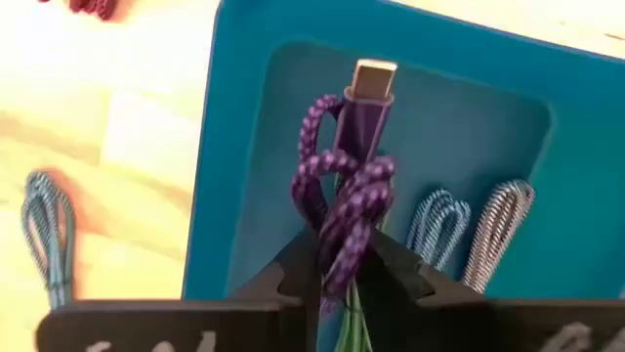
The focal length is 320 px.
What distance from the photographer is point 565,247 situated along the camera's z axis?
0.659 feet

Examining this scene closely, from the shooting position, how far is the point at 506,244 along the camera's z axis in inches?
7.51

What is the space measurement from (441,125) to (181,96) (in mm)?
151

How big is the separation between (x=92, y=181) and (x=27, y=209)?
0.048 meters

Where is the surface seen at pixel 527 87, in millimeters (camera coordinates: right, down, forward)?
(123, -51, 176)

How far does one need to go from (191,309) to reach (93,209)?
0.205 m

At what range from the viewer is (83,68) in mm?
175

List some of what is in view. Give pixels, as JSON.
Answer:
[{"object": "purple USB-C cable", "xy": [344, 191]}]

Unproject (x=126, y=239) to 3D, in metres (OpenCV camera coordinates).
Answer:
(-0.118, 0.040, 0.203)

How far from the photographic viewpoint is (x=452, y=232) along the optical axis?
0.613 feet

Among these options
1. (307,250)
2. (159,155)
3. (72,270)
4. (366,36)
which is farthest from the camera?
(72,270)

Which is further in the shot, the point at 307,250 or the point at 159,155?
the point at 159,155

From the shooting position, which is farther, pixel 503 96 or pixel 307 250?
pixel 503 96

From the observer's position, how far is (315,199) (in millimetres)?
95

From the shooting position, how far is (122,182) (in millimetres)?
193

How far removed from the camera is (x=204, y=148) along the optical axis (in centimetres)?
18.3

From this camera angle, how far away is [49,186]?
0.194 meters

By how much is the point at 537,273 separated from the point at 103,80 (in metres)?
0.293
